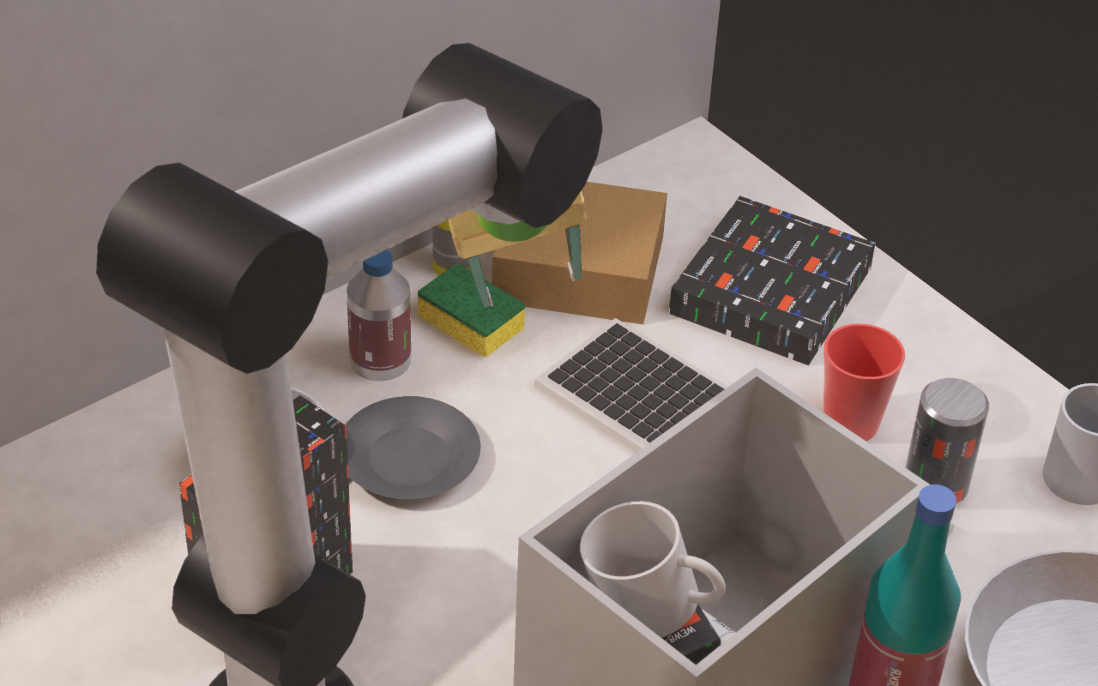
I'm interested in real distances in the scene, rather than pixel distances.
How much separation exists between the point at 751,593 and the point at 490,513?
26.8cm

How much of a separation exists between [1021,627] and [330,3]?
0.890 meters

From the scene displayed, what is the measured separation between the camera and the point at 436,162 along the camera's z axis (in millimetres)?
1547

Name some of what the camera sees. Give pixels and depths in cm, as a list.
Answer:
- box (772, 279): 227.2 cm
- mug (638, 550): 184.7 cm

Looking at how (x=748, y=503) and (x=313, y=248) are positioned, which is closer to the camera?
(x=313, y=248)

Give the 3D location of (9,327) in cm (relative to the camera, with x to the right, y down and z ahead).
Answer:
(-51.8, -1.5, 202.2)

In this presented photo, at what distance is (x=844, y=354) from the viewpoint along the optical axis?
214.7 centimetres

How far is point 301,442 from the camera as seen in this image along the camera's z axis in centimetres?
184.8

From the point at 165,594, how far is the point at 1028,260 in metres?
1.835

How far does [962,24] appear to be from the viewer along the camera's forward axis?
151.80 inches

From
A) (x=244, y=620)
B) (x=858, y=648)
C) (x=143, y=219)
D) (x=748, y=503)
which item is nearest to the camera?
(x=143, y=219)

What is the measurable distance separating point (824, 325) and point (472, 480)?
42.4 centimetres

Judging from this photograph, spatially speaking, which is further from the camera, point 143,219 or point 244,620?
point 244,620

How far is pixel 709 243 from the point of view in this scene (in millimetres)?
2313

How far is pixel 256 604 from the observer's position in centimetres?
167.2

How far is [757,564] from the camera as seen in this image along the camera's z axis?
2023 millimetres

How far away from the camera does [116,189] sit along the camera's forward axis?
2.009 meters

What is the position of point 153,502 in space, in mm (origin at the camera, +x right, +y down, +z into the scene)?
(-386, 156, 2059)
